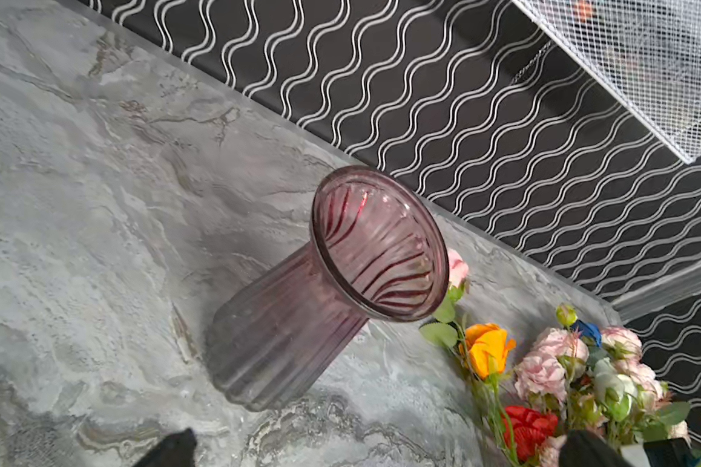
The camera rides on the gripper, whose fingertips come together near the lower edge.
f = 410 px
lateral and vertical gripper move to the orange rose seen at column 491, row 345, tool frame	right: 13.6 centimetres, down: 26.5 centimetres
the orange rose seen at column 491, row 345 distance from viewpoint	51.5 centimetres
